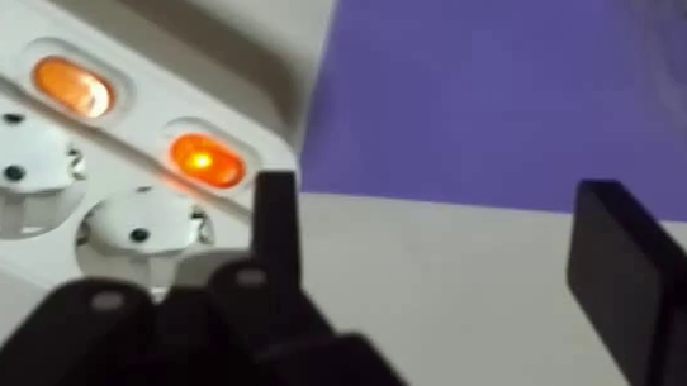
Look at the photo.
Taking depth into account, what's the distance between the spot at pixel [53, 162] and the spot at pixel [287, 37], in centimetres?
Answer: 7.7 centimetres
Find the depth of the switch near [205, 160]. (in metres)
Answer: 0.247 metres
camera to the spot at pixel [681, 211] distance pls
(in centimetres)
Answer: 34.4 centimetres
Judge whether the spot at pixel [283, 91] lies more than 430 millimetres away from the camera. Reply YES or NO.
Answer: NO
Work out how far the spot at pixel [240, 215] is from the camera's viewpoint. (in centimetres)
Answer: 25.8 centimetres
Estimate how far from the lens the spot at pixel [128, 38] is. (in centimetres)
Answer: 23.2 centimetres
